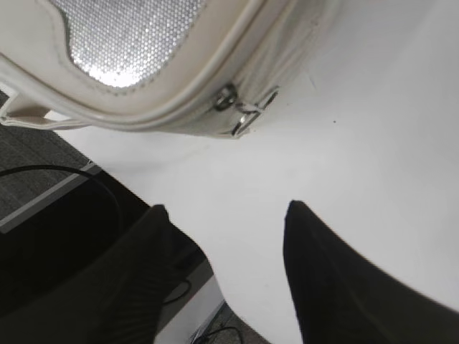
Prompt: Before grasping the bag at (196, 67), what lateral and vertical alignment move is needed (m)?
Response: 0.01 left; 0.05 up

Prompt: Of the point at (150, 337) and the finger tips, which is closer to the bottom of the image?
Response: the point at (150, 337)

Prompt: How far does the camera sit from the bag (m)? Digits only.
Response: 0.11

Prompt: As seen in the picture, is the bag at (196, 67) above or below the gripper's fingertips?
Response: above

